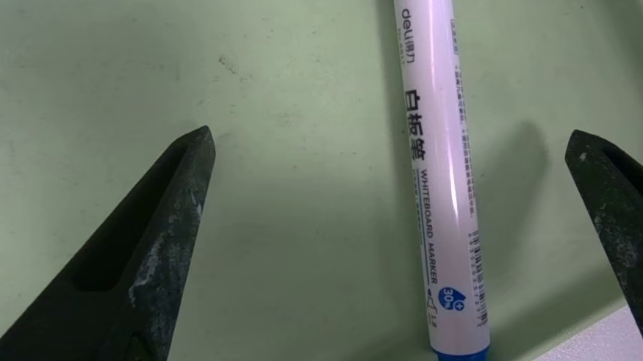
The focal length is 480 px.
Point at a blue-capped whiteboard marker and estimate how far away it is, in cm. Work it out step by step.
Pixel: (442, 134)
Edge pixels: (409, 137), (467, 131)
Apparent size = sqrt((467 - 409)**2 + (137 - 131)**2) = 58 px
Physical size ~ 1.5 cm
Depth = focal length * physical size / apparent size = 480 * 1.5 / 58 = 12.4 cm
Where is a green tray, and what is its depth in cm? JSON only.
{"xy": [70, 77], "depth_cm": 13.3}
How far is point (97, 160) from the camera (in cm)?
13.4
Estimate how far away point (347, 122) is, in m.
0.136
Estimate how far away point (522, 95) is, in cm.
13.7
